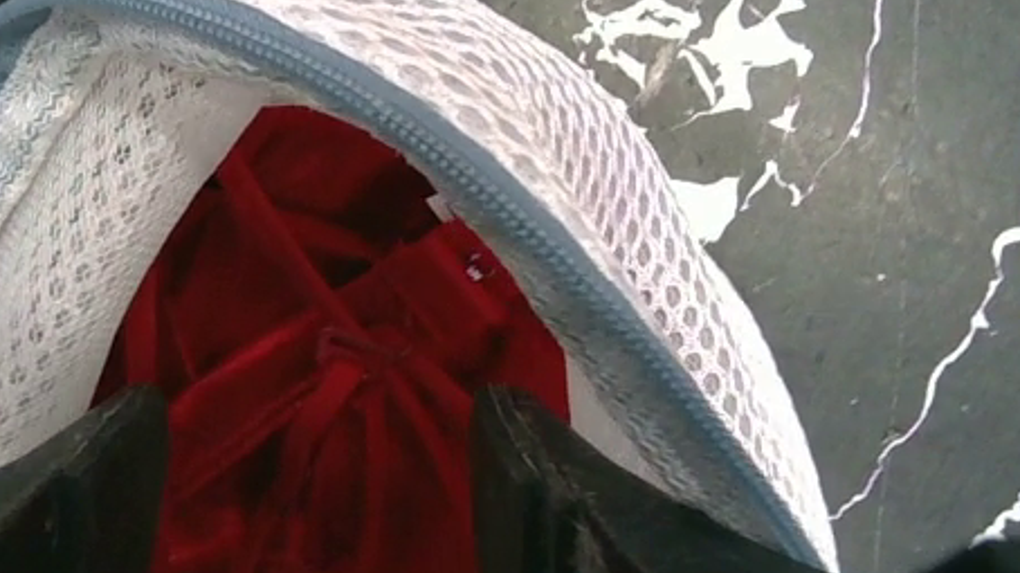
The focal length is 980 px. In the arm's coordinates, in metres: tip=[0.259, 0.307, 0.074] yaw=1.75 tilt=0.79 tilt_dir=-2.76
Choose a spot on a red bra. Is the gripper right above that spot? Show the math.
Red bra: pixel (313, 237)
Going straight down, the gripper lands at: (345, 374)
Gap right in the picture: about -0.006 m
Gap up in the picture: about 0.024 m
Picture right, in the arm's axes = (cos(yaw), sin(yaw)) = (cos(1.75), sin(1.75)) = (-0.178, 0.984)
Picture up, in the arm's axes = (-sin(yaw), cos(yaw)) = (-0.984, -0.178)
Move = gap right * picture right + gap up * picture up = -0.006 * (-0.178, 0.984) + 0.024 * (-0.984, -0.178) = (-0.023, -0.010) m
Goal = tip + move = (0.259, 0.307) + (-0.023, -0.010) = (0.236, 0.297) m
Length of the move = sqrt((-0.023)^2 + (-0.010)^2) = 0.025 m
Lined up (within 0.02 m)? 0.025 >= 0.02, so no
